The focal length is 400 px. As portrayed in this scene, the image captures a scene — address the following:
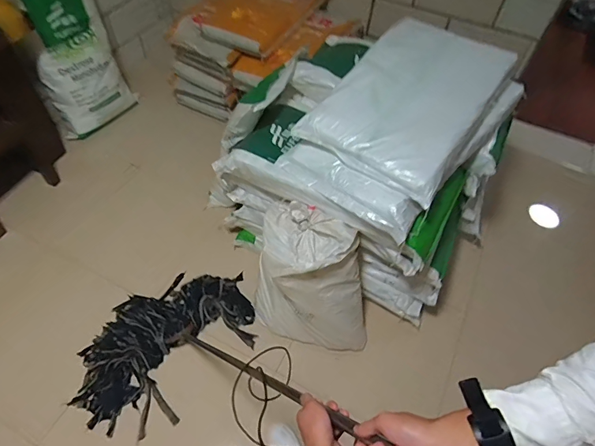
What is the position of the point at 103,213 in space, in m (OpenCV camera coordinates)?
(-0.939, -0.045, 1.898)

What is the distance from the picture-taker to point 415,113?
1310 millimetres

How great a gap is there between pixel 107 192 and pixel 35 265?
46.3cm

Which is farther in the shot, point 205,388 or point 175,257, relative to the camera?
point 175,257

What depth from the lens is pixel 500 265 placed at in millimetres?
1904

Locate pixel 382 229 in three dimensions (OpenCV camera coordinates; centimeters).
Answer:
(26.5, 2.0, 124.7)

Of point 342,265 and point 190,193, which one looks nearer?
point 342,265

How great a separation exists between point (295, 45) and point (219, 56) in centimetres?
39.4

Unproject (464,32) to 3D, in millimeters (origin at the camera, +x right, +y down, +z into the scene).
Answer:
(873, -998, 2106)

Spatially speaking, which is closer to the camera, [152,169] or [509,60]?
[509,60]

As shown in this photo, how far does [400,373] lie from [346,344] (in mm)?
231

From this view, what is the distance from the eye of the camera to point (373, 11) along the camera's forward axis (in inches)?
83.53

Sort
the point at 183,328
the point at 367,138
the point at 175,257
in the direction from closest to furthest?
the point at 367,138
the point at 183,328
the point at 175,257

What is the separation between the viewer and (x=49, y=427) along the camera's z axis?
1285 mm

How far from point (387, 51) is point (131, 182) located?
1362 millimetres

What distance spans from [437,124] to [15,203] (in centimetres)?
186.5

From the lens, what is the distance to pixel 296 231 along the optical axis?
4.337 ft

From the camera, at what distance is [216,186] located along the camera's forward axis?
1.931 m

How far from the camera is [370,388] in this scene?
1.474 meters

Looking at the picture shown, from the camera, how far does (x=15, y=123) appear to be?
1.698 meters

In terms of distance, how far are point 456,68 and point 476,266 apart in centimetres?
95.3

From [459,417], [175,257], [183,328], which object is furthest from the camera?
[175,257]

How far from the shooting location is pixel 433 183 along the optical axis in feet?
3.945
